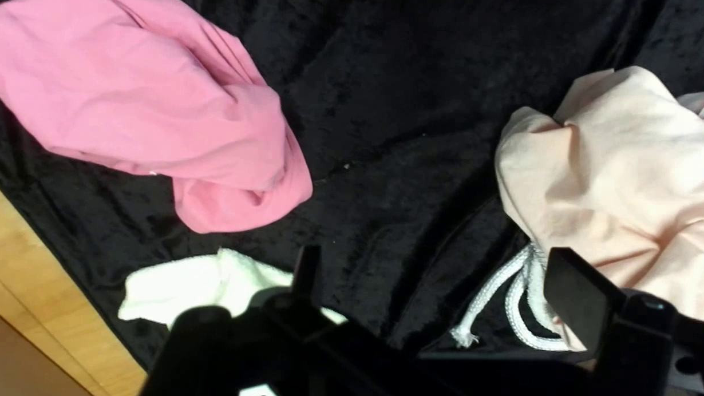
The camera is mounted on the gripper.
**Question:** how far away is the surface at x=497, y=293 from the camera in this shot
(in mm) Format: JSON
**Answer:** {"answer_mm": 456}

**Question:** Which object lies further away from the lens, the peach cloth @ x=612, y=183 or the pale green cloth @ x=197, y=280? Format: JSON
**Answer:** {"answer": "pale green cloth"}

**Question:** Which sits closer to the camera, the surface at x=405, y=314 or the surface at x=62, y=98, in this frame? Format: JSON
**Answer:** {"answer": "surface at x=62, y=98"}

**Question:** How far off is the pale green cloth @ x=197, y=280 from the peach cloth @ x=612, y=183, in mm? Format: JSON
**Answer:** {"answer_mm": 376}

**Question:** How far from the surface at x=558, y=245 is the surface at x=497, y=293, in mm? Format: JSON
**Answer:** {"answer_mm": 113}

